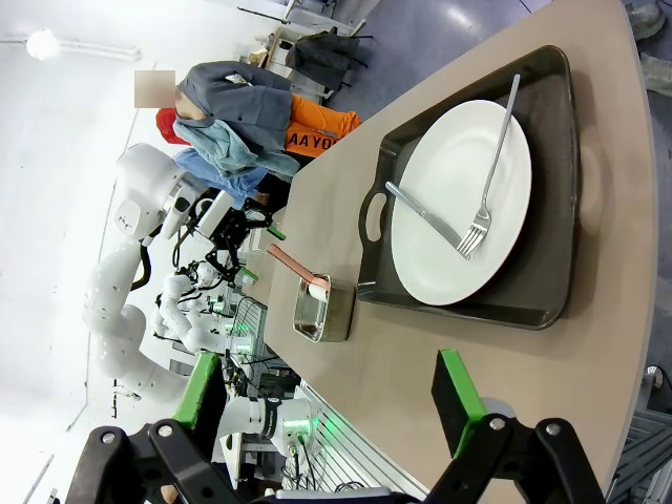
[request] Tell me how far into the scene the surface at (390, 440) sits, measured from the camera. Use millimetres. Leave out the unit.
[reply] 495
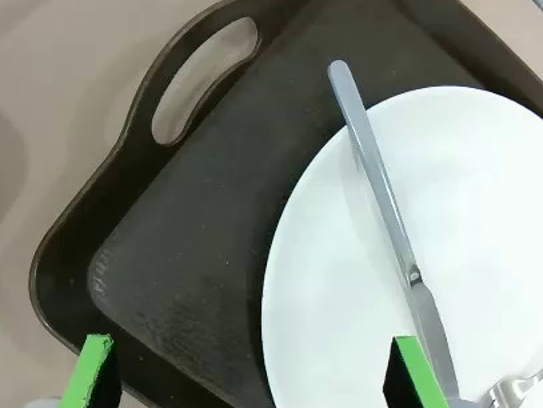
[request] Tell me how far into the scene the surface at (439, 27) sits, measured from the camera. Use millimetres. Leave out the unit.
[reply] 284
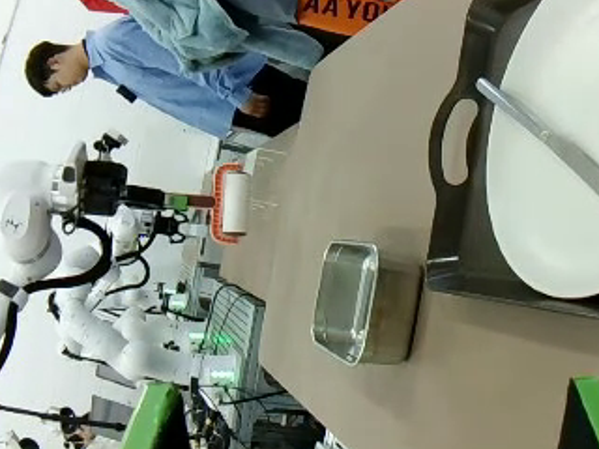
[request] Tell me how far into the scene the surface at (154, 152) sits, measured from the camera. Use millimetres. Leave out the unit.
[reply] 4851
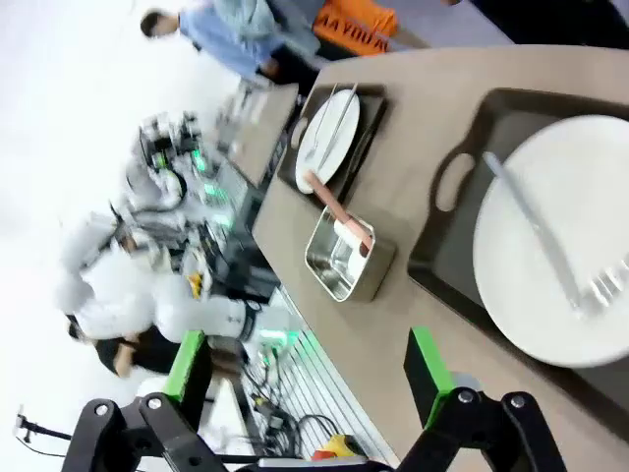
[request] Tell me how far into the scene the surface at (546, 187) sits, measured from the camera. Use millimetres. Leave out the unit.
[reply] 329
